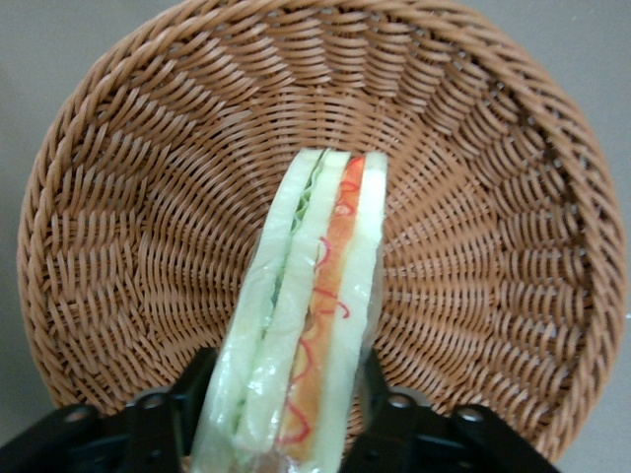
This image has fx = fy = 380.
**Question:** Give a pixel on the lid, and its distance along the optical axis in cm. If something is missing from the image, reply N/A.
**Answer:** N/A

**Question:** Does this frame include the basket?
**Answer:** Yes

**Question:** I want to know how far the point at [388, 303] is from the camera.
**Answer:** I'd say 22.4 cm.

**Question:** At which pixel can you see a sandwich, and how far away, in cm? If something is missing from the image, reply N/A.
**Answer:** [308, 305], 14.6 cm

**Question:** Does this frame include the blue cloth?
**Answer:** No

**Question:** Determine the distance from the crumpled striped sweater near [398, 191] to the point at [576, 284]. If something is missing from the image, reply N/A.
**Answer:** N/A

